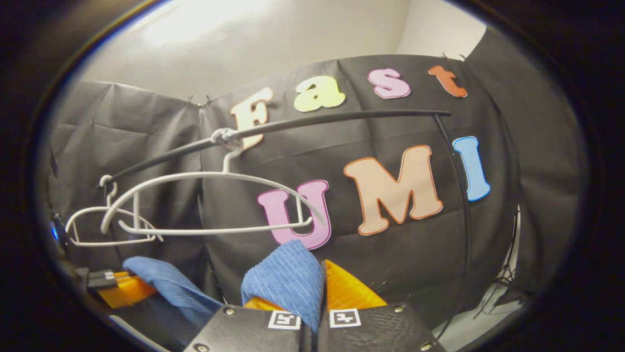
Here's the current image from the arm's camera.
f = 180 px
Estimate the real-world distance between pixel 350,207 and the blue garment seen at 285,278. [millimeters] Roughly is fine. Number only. 536
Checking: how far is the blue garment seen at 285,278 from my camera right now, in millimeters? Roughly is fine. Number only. 91
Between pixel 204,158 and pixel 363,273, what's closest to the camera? pixel 363,273
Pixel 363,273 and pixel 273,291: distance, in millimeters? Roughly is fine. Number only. 613
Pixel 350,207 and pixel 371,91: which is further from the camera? pixel 371,91
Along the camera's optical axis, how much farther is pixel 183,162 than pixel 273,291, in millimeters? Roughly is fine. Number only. 600
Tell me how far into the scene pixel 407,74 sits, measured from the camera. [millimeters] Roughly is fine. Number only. 679
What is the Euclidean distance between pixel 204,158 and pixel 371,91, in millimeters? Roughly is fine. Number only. 858
